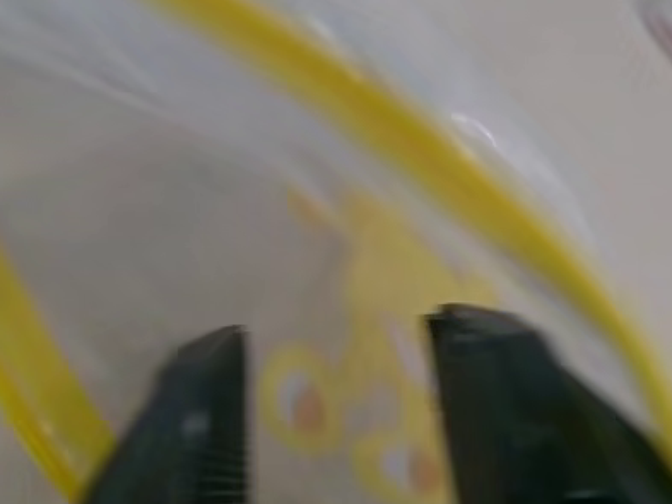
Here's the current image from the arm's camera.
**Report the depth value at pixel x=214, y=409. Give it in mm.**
Roughly 76 millimeters.

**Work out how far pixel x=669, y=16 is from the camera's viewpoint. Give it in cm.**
Roughly 33.2 centimeters.

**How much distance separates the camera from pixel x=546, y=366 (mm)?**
Roughly 78 millimeters.

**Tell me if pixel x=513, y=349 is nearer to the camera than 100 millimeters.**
Yes.

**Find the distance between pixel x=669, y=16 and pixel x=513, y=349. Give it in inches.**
Roughly 12.2 inches.

